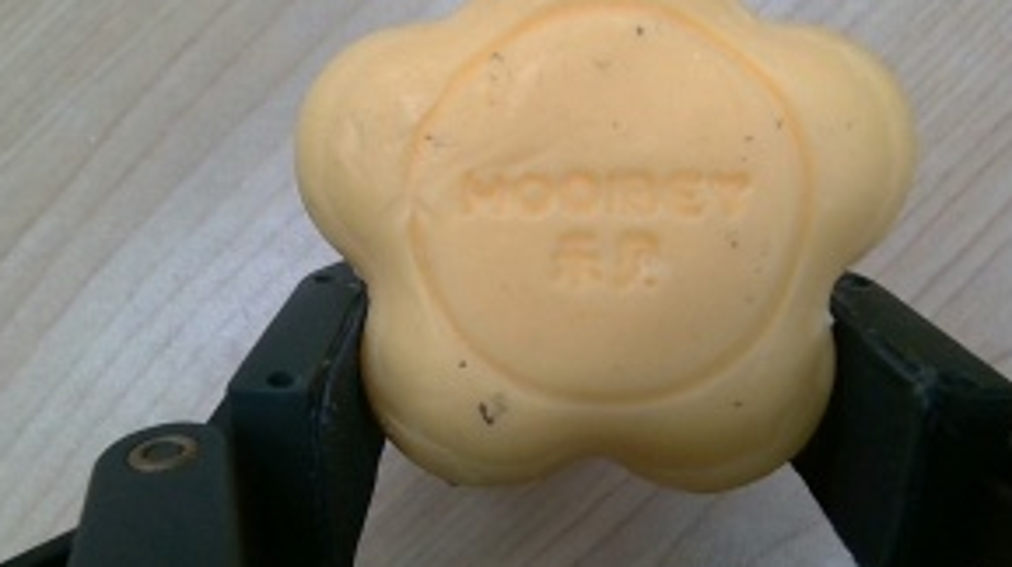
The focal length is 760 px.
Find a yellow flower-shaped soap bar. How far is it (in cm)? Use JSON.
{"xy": [604, 159], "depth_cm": 6.1}
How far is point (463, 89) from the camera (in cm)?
6.2
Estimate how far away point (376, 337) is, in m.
0.069
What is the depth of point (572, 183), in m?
0.062
